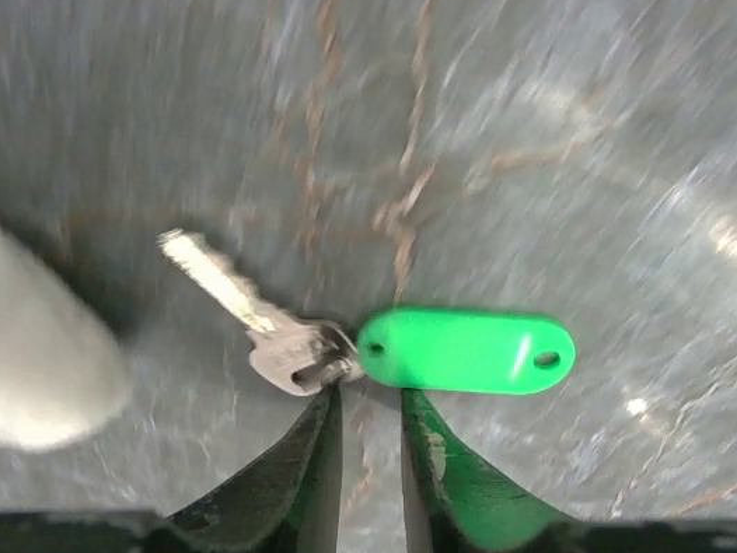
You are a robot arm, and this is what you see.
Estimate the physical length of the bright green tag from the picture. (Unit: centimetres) It comes to about 4.8 cm.
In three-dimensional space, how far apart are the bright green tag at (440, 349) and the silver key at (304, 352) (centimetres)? About 3.0 cm.
